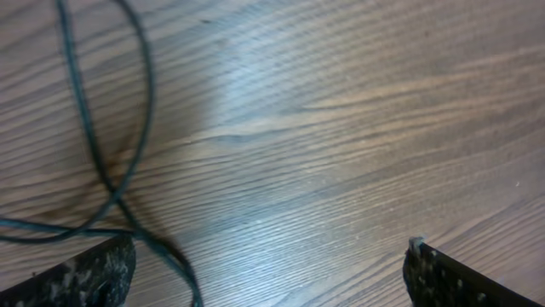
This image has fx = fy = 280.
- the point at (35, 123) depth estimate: 17.9 cm
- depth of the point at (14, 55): 16.9 cm
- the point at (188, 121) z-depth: 20.2 cm
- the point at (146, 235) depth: 21.2 cm
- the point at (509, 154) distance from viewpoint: 28.7 cm
